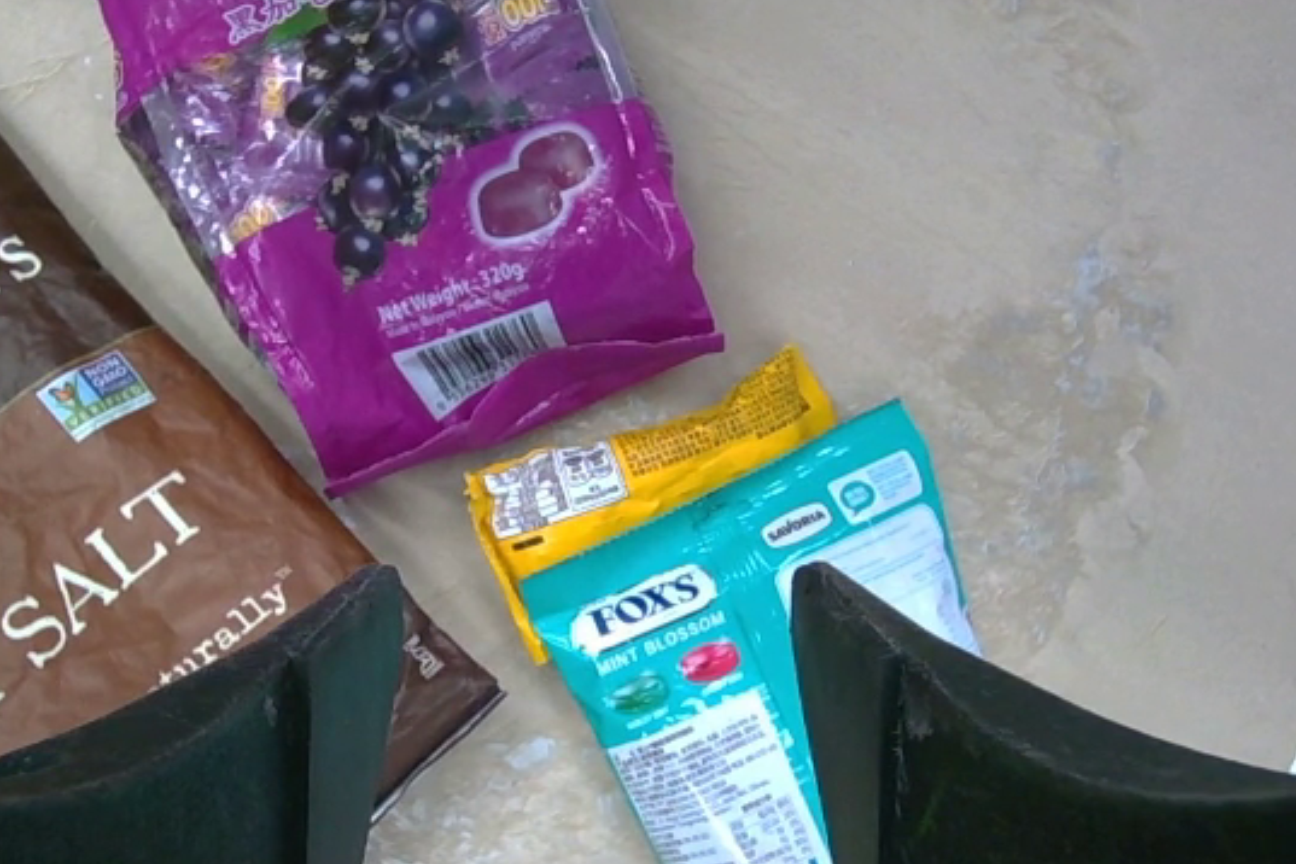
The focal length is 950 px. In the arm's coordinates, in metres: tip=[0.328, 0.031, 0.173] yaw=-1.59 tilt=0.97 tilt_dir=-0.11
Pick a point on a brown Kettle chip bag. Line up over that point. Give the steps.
Brown Kettle chip bag: at (59, 522)
Where the gripper would land: (545, 567)
Error right in the picture ≈ -0.129 m
Error up in the picture ≈ 0.014 m
Picture right, in the arm's axes = (cos(yaw), sin(yaw)) = (cos(-1.59), sin(-1.59)) = (-0.019, -1.000)
Picture up, in the arm's axes = (-sin(yaw), cos(yaw)) = (1.000, -0.019)
Move = error right × picture right + error up × picture up = -0.129 × (-0.019, -1.000) + 0.014 × (1.000, -0.019) = (0.016, 0.129) m
Target = tip + move = (0.328, 0.031) + (0.016, 0.129) = (0.344, 0.160) m
Distance to move = √(0.016² + 0.129²) = 0.130 m
Lined up before moving (within 0.02 m)? 0.130 ≥ 0.02, so no
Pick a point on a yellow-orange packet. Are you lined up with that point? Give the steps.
Yellow-orange packet: at (551, 503)
Where the gripper would land: (545, 567)
Error right in the picture ≈ 0.003 m
Error up in the picture ≈ 0.019 m
Picture right, in the arm's axes = (cos(yaw), sin(yaw)) = (cos(-1.59), sin(-1.59)) = (-0.019, -1.000)
Picture up, in the arm's axes = (-sin(yaw), cos(yaw)) = (1.000, -0.019)
Move = error right × picture right + error up × picture up = 0.003 × (-0.019, -1.000) + 0.019 × (1.000, -0.019) = (0.019, -0.003) m
Target = tip + move = (0.328, 0.031) + (0.019, -0.003) = (0.347, 0.028) m
Distance to move = √(0.019² + (-0.003)²) = 0.019 m
Lined up (within 0.02 m)? 0.019 < 0.02, so yes
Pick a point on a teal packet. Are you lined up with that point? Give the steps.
Teal packet: at (664, 626)
Where the gripper would land: (545, 567)
Error right in the picture ≈ 0.036 m
Error up in the picture ≈ -0.017 m
Picture right, in the arm's axes = (cos(yaw), sin(yaw)) = (cos(-1.59), sin(-1.59)) = (-0.019, -1.000)
Picture up, in the arm's axes = (-sin(yaw), cos(yaw)) = (1.000, -0.019)
Move = error right × picture right + error up × picture up = 0.036 × (-0.019, -1.000) + (-0.017) × (1.000, -0.019) = (-0.018, -0.036) m
Target = tip + move = (0.328, 0.031) + (-0.018, -0.036) = (0.310, -0.005) m
Distance to move = √((-0.018)² + (-0.036)²) = 0.040 m
Lined up (within 0.02 m)? 0.040 ≥ 0.02, so no
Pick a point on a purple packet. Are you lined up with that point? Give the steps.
Purple packet: at (384, 119)
Where the gripper would land: (545, 567)
Error right in the picture ≈ -0.043 m
Error up in the picture ≈ 0.118 m
Picture right, in the arm's axes = (cos(yaw), sin(yaw)) = (cos(-1.59), sin(-1.59)) = (-0.019, -1.000)
Picture up, in the arm's axes = (-sin(yaw), cos(yaw)) = (1.000, -0.019)
Move = error right × picture right + error up × picture up = -0.043 × (-0.019, -1.000) + 0.118 × (1.000, -0.019) = (0.119, 0.041) m
Target = tip + move = (0.328, 0.031) + (0.119, 0.041) = (0.447, 0.072) m
Distance to move = √(0.119² + 0.041²) = 0.126 m
Lined up (within 0.02 m)? 0.126 ≥ 0.02, so no
